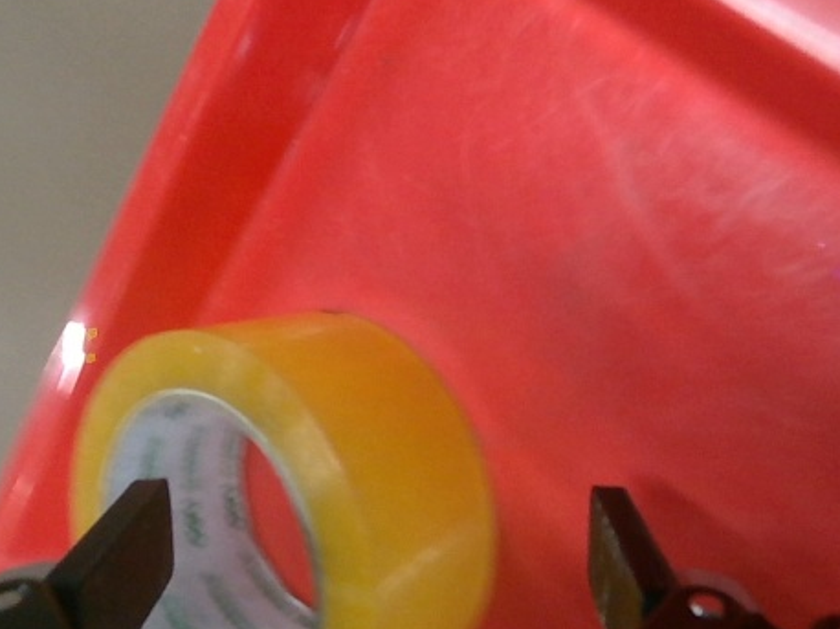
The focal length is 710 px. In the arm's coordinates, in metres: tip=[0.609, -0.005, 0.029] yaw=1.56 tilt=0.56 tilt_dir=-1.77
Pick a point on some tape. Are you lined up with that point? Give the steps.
Tape: pixel (369, 446)
Going straight down, the gripper lands at: (387, 501)
Error right in the picture ≈ -0.003 m
Error up in the picture ≈ 0.013 m
Picture right, in the arm's axes = (cos(yaw), sin(yaw)) = (cos(1.56), sin(1.56)) = (0.011, 1.000)
Picture up, in the arm's axes = (-sin(yaw), cos(yaw)) = (-1.000, 0.011)
Move = error right × picture right + error up × picture up = -0.003 × (0.011, 1.000) + 0.013 × (-1.000, 0.011) = (-0.013, -0.003) m
New position = tip + move = (0.609, -0.005) + (-0.013, -0.003) = (0.596, -0.008) m
Length of the move = √((-0.013)² + (-0.003)²) = 0.013 m
Lined up (within 0.02 m)? 0.013 < 0.02, so yes
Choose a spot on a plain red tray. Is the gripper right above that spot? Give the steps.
Plain red tray: pixel (675, 186)
Going straight down, the gripper lands at: (387, 501)
Error right in the picture ≈ 0.057 m
Error up in the picture ≈ 0.072 m
Picture right, in the arm's axes = (cos(yaw), sin(yaw)) = (cos(1.56), sin(1.56)) = (0.011, 1.000)
Picture up, in the arm's axes = (-sin(yaw), cos(yaw)) = (-1.000, 0.011)
Move = error right × picture right + error up × picture up = 0.057 × (0.011, 1.000) + 0.072 × (-1.000, 0.011) = (-0.071, 0.058) m
New position = tip + move = (0.609, -0.005) + (-0.071, 0.058) = (0.538, 0.053) m
Length of the move = √((-0.071)² + 0.058²) = 0.092 m
Lined up (within 0.02 m)? 0.092 ≥ 0.02, so no
